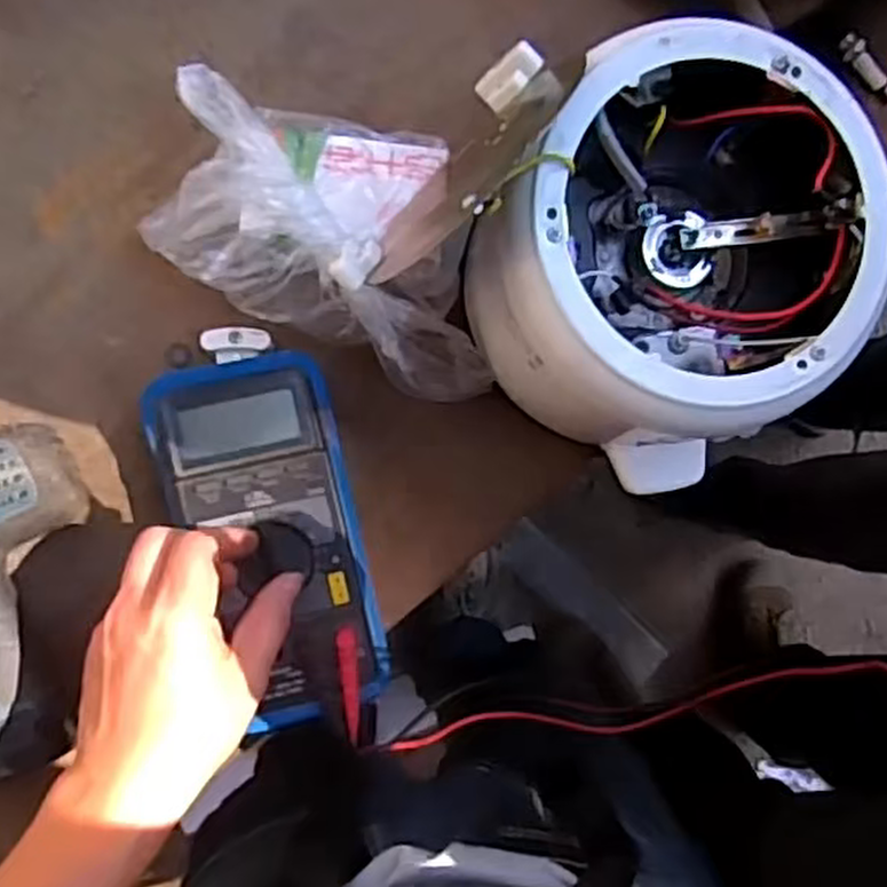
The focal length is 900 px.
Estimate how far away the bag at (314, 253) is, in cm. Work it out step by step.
Endpoints: (142, 240), (476, 350)
Actual size ~ 18.7 cm
Size in the image = sqrt((476 - 142)**2 + (350 - 240)**2) = 352 px
Depth = focal length * actual size / size in the image = 900 * 18.7 / 352 = 47.8 cm
